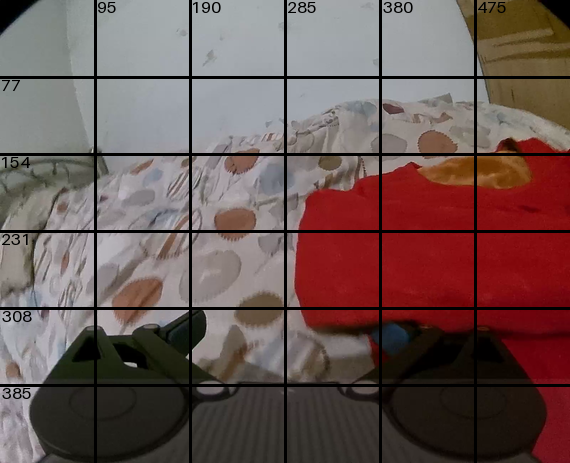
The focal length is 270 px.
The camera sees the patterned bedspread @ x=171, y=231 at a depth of 12.2 inches.
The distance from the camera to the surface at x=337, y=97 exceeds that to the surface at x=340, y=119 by 27.4 inches.
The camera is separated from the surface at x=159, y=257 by 11.3 inches.
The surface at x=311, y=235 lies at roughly 8.5 inches from the camera.
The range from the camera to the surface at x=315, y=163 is 15.0 inches.
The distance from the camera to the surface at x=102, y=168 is 52.8 inches.
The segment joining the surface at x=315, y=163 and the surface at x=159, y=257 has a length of 10.1 inches.
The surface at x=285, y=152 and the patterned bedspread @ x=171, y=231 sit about 7.8 inches from each other.
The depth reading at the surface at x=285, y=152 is 14.8 inches.
